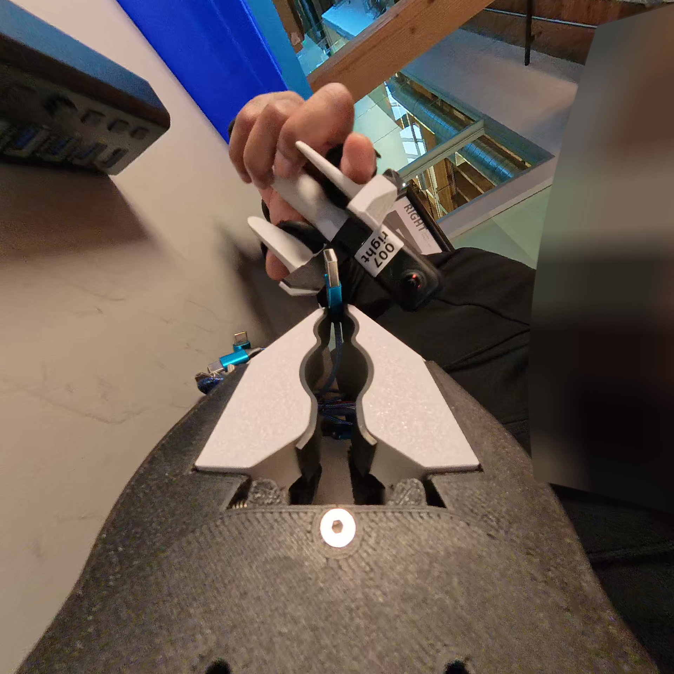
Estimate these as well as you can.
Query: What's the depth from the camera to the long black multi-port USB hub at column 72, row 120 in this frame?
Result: About 10.9 centimeters.
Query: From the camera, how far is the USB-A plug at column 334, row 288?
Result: Estimated at 12.7 centimeters.
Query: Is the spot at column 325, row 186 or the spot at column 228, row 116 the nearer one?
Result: The spot at column 325, row 186.
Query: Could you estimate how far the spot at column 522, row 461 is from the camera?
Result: That's 6.5 centimeters.
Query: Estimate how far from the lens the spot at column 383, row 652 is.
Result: The spot at column 383, row 652 sits about 3.8 centimeters away.
